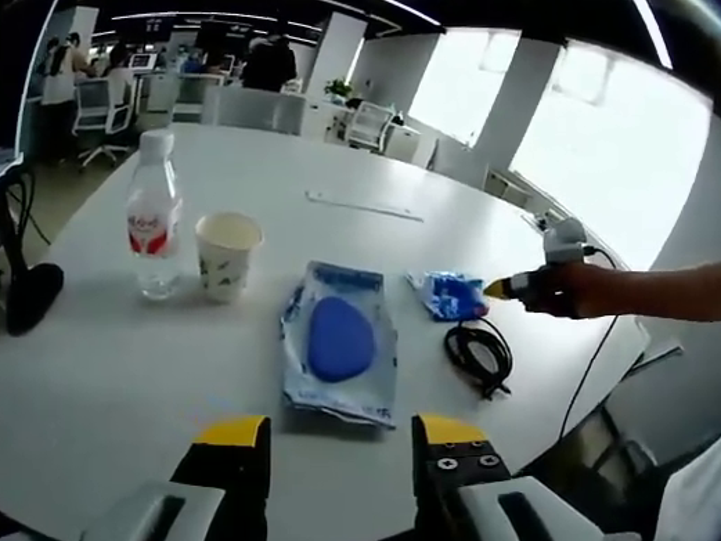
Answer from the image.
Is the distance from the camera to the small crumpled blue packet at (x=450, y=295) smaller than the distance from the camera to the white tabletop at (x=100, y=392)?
No.

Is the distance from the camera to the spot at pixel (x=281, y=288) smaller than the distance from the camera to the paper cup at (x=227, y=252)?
No.

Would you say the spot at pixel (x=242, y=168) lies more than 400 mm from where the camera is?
Yes.

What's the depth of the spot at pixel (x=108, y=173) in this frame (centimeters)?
173.5 cm.

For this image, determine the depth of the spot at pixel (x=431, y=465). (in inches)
2.8 in.

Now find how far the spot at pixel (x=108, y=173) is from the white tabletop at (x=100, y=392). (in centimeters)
269.2 cm.

